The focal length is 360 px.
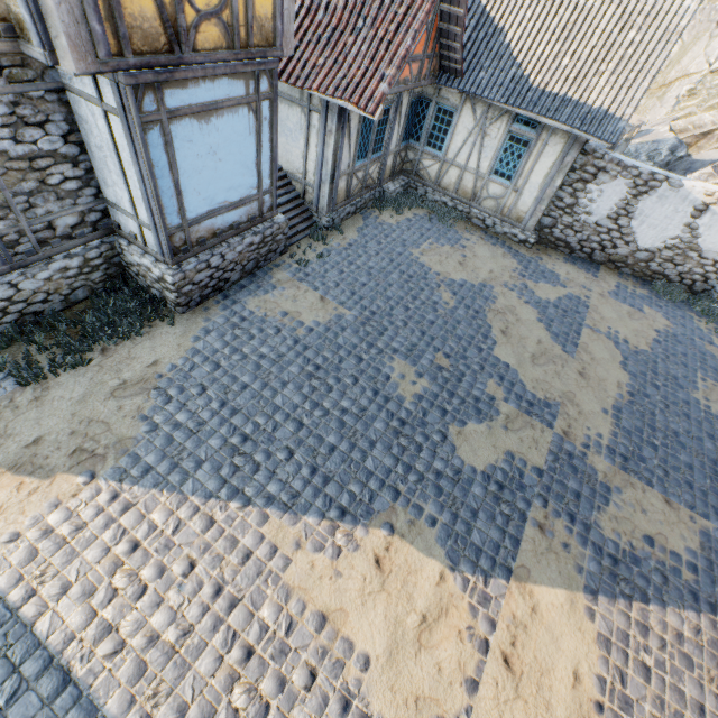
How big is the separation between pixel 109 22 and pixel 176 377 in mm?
4916

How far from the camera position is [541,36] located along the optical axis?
31.6 feet

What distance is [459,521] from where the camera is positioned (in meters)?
5.75

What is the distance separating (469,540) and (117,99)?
815 centimetres

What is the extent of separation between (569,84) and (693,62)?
2430 centimetres

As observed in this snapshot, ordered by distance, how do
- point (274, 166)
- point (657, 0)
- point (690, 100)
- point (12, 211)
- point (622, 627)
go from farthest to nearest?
point (690, 100), point (657, 0), point (274, 166), point (12, 211), point (622, 627)

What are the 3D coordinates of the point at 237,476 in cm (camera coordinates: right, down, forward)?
(-189, 182, 557)

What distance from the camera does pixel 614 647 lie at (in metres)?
5.00

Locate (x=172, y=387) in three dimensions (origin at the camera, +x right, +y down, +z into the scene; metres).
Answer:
(-3.31, 0.51, 6.36)

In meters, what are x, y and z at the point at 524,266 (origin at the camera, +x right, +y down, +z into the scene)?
(5.19, -2.90, 11.26)

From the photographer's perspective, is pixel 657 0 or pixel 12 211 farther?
pixel 657 0

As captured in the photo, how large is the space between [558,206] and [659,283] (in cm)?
421

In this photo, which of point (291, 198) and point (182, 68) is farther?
point (291, 198)

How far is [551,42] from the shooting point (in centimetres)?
962

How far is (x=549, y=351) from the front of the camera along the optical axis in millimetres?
8828

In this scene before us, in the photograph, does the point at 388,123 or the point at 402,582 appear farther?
the point at 388,123

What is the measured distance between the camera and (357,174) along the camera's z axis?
34.8ft

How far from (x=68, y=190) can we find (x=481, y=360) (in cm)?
859

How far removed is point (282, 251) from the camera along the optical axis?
9.28 metres

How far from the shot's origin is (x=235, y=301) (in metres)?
8.00

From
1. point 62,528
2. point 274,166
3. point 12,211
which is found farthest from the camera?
point 274,166

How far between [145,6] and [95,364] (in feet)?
17.4

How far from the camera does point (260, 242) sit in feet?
27.5
